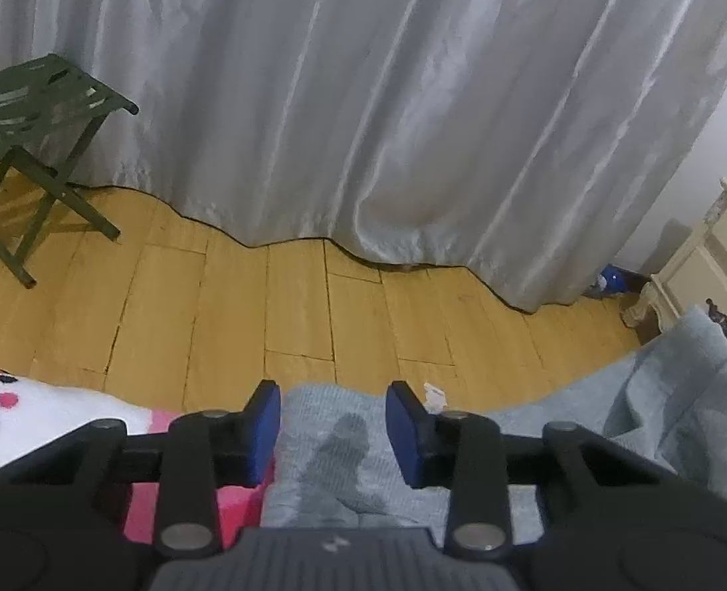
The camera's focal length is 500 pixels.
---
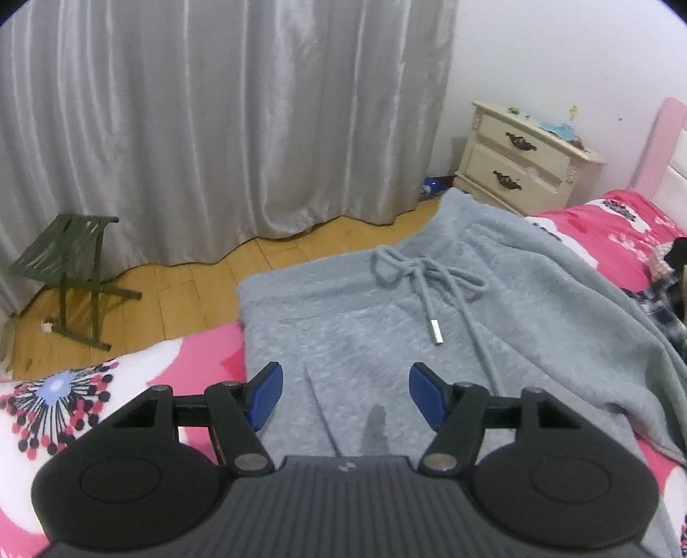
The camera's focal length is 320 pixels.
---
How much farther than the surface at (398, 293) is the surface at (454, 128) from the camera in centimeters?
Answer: Roughly 104.0cm.
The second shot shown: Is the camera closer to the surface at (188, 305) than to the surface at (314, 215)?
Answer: yes
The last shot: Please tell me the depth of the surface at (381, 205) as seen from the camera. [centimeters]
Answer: It's about 125.3cm away.
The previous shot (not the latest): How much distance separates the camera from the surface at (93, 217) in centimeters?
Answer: Roughly 89.1cm.
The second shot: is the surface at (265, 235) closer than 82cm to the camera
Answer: no
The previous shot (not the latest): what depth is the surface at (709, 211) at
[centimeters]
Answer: 112.3cm, roughly.
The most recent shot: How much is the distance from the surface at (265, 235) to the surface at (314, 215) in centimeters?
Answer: About 20.9cm.
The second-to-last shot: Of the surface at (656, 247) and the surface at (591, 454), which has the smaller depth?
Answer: Should be the surface at (591, 454).
